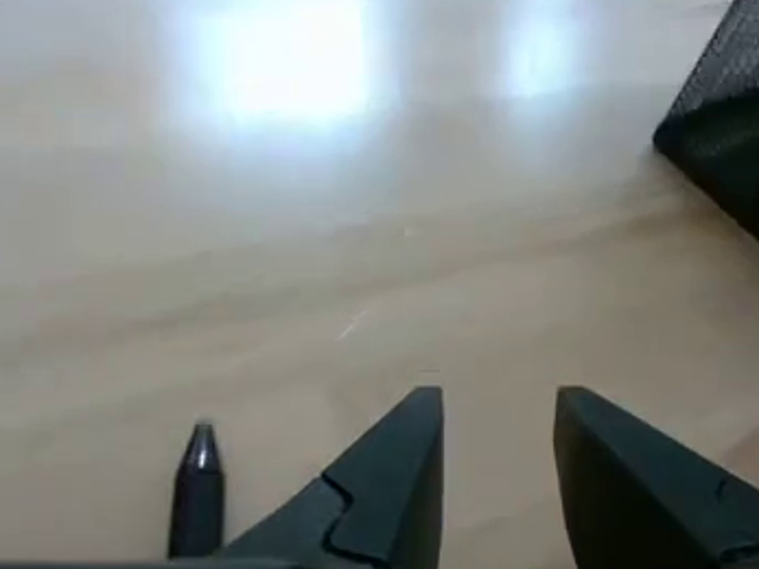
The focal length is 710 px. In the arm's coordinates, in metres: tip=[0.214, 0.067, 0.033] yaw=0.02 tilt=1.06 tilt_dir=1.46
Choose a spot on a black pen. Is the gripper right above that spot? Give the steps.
Black pen: at (200, 489)
Where the gripper would land: (432, 552)
Error right in the image ≈ -0.049 m
Error up in the image ≈ 0.007 m
Image right, in the arm's axes = (cos(yaw), sin(yaw)) = (cos(0.02), sin(0.02)) = (1.000, 0.020)
Image up, in the arm's axes = (-sin(yaw), cos(yaw)) = (-0.020, 1.000)
Move = error right × image right + error up × image up = -0.049 × (1.000, 0.020) + 0.007 × (-0.020, 1.000) = (-0.049, 0.006) m
Goal = tip + move = (0.214, 0.067) + (-0.049, 0.006) = (0.165, 0.073) m
Length of the move = √((-0.049)² + 0.006²) = 0.049 m
Lined up (within 0.02 m)? 0.049 ≥ 0.02, so no
